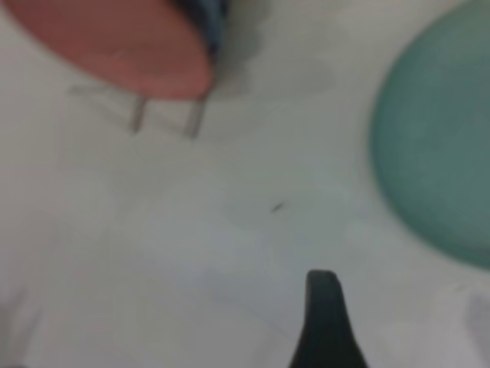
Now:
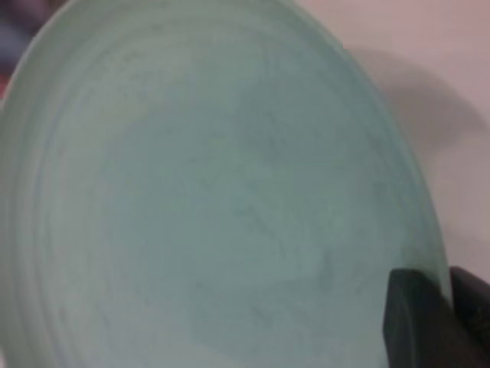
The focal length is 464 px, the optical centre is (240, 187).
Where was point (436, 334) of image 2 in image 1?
on the gripper
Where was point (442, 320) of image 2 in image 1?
on the gripper
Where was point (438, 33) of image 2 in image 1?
out of view
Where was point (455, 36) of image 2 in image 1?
out of view
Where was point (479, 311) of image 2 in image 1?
on the gripper
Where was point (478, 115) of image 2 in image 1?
out of view
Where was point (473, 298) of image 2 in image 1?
on the gripper
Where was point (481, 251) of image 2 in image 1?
out of view
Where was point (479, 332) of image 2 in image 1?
on the gripper
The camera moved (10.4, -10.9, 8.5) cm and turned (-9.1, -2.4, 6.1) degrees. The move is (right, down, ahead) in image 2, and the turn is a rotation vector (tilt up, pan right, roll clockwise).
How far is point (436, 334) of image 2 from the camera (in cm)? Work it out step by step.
Match in image 1: it moves with the camera, so can't triangulate
Depth by eye ≈ 9.3 cm
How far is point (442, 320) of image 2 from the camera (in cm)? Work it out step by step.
Match in image 1: it moves with the camera, so can't triangulate
Depth by eye ≈ 9.8 cm
